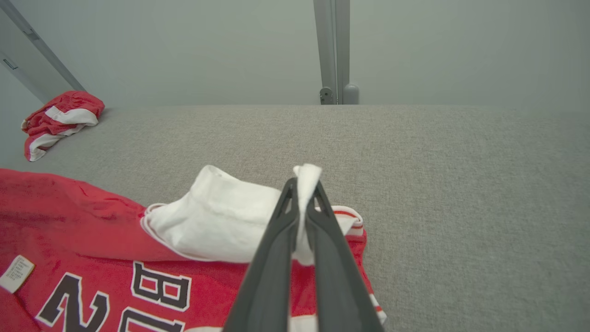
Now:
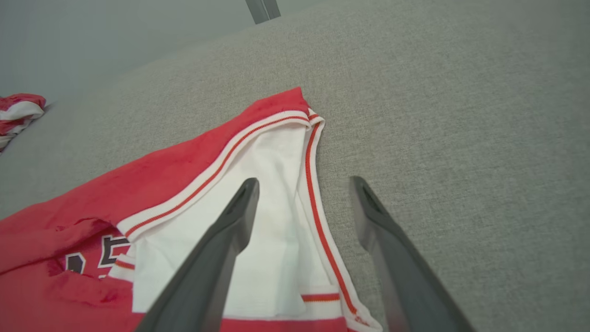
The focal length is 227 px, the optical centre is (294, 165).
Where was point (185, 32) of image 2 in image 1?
[253, 71]
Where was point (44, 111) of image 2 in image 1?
[98, 121]
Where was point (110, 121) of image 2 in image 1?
[154, 179]
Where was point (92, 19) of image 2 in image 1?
[172, 37]
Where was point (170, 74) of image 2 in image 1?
[228, 144]
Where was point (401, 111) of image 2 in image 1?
out of view
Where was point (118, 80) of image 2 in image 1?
[176, 120]
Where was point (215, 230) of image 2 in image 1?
on the gripper
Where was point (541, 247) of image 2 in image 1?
out of view
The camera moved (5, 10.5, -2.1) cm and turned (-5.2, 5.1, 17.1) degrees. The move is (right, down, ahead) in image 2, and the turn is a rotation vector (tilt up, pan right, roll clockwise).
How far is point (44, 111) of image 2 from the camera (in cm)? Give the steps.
In image 1: (98, 121)
Lens distortion: too large to triangulate
Depth ≈ 41.7 cm
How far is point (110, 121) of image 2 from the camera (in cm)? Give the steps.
In image 1: (154, 179)
Lens distortion: small
With the camera's turn undone = (154, 179) rotated by (5.2, -5.1, -17.1) degrees = (134, 205)
Parallax in y = 205 − 121 = 84 px
Pixels from centre = 205 − 165 = 40 px
Depth = (focal length × move down − pixels from centre × move ahead) / parallax = (227 × 10.5 − 40 × (-2.1)) / 84 = (2383.5 − (-84)) / 84 = 2467.5 / 84 = 29.4 cm
